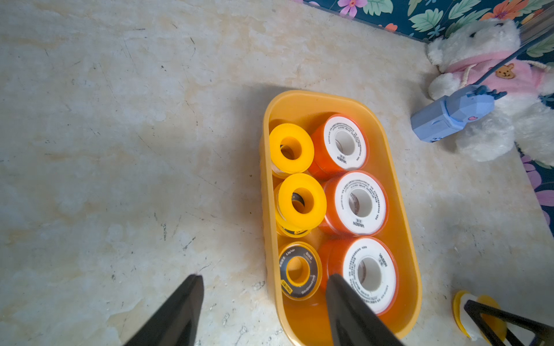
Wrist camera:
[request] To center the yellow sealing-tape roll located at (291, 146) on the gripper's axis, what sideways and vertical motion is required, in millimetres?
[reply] 27 mm to the right and 9 mm up, then it's aligned.
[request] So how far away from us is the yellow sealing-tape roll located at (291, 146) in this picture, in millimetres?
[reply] Maybe 237 mm.
